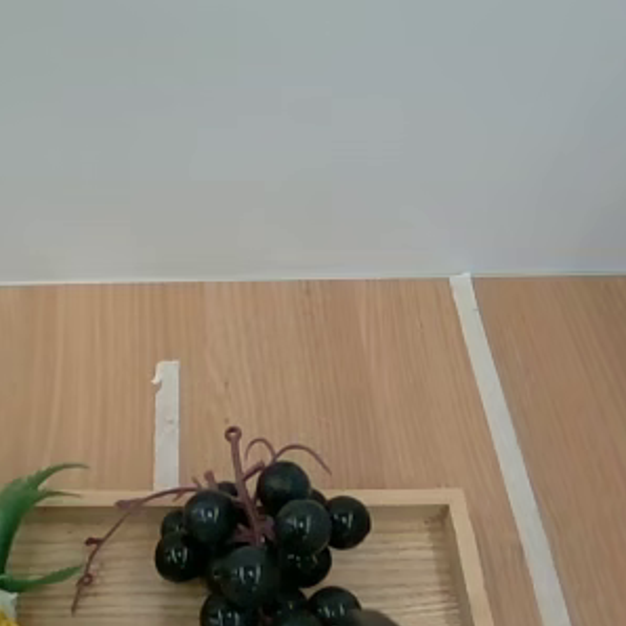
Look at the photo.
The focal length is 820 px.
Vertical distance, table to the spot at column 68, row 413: 0.000 m
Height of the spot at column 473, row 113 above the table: 0.104 m
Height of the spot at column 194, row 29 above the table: 0.147 m
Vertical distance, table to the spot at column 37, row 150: 0.088 m
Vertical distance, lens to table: 0.330 m
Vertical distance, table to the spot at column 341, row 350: 0.000 m
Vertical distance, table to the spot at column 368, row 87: 0.118 m
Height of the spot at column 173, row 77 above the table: 0.125 m
